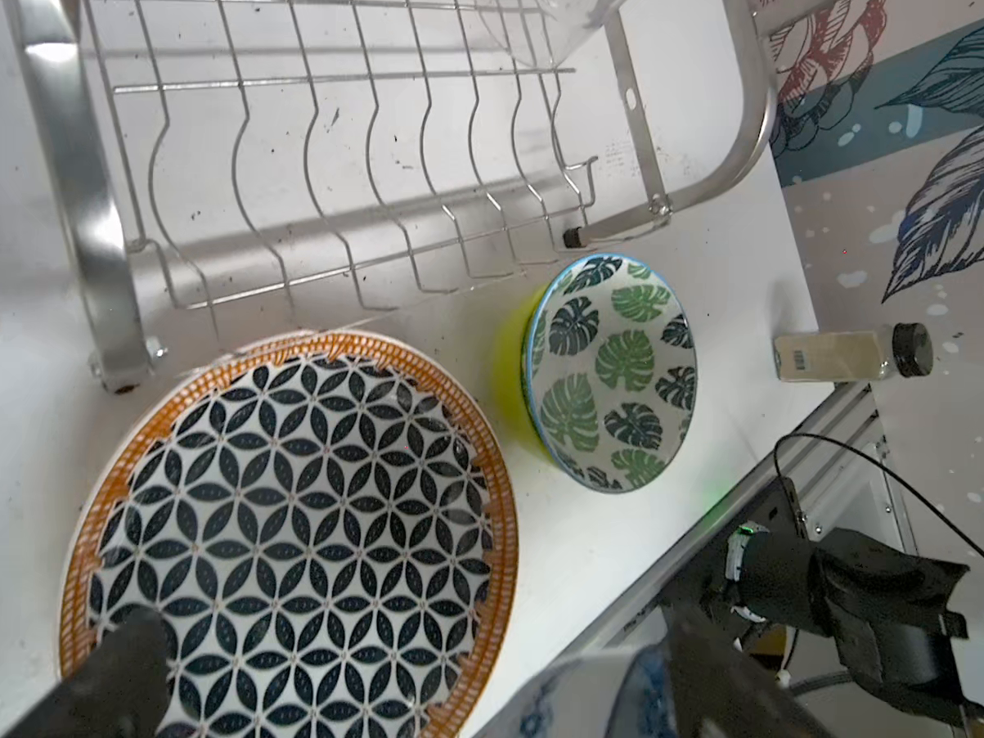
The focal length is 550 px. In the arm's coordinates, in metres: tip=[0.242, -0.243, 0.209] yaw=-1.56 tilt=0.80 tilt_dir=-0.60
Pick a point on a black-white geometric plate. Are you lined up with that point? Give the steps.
Black-white geometric plate: at (297, 510)
Where the gripper would land if it went straight down: (199, 502)
Error right in the image ≈ 0.045 m
Error up in the image ≈ -0.007 m
Image right, in the arm's axes = (cos(yaw), sin(yaw)) = (cos(-1.56), sin(-1.56)) = (0.011, -1.000)
Image up, in the arm's axes = (-sin(yaw), cos(yaw)) = (1.000, 0.011)
Move = error right × image right + error up × image up = 0.045 × (0.011, -1.000) + (-0.007) × (1.000, 0.011) = (-0.007, -0.045) m
Target = tip + move = (0.242, -0.243) + (-0.007, -0.045) = (0.235, -0.288) m
Distance to move = √((-0.007)² + (-0.045)²) = 0.046 m
Lined up (within 0.02 m)? 0.046 ≥ 0.02, so no
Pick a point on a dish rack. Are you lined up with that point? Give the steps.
Dish rack: at (308, 159)
Where the gripper would land if it went straight down: (199, 502)
Error right in the image ≈ 0.052 m
Error up in the image ≈ 0.166 m
Image right, in the arm's axes = (cos(yaw), sin(yaw)) = (cos(-1.56), sin(-1.56)) = (0.011, -1.000)
Image up, in the arm's axes = (-sin(yaw), cos(yaw)) = (1.000, 0.011)
Move = error right × image right + error up × image up = 0.052 × (0.011, -1.000) + 0.166 × (1.000, 0.011) = (0.167, -0.050) m
Target = tip + move = (0.242, -0.243) + (0.167, -0.050) = (0.409, -0.293) m
Distance to move = √(0.167² + (-0.050)²) = 0.174 m
Lined up (within 0.02 m)? 0.174 ≥ 0.02, so no
